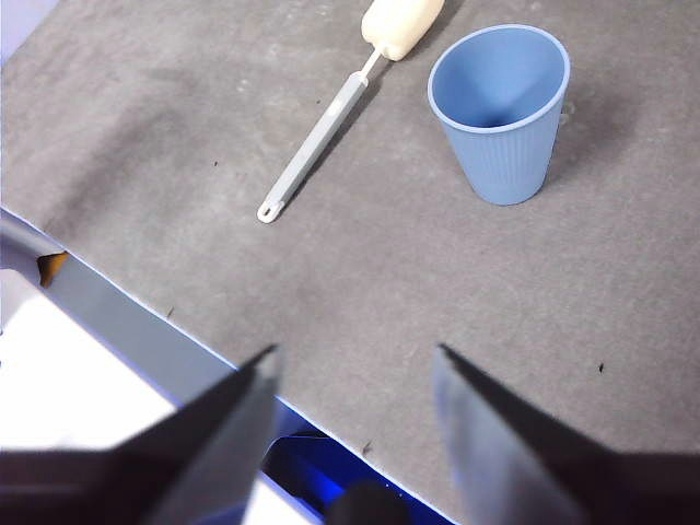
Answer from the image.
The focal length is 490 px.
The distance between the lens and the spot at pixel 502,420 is 9.1 cm.
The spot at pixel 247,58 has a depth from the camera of 55.5 cm.
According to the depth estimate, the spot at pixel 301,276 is 41.7 cm from the camera.
